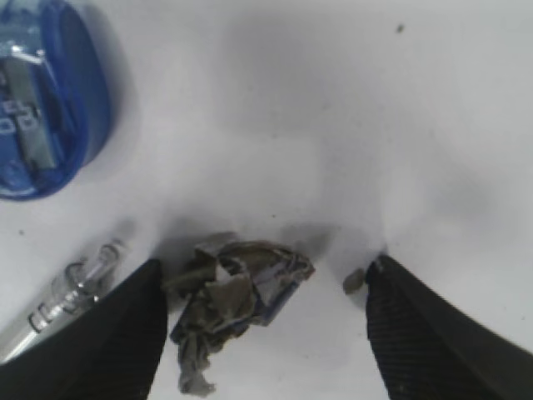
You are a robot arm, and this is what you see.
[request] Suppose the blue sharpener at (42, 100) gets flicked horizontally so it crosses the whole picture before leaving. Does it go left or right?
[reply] Right.
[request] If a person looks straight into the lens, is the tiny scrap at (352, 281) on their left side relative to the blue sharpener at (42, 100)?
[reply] Yes.
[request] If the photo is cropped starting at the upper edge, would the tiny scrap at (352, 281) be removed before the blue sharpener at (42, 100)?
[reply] No.
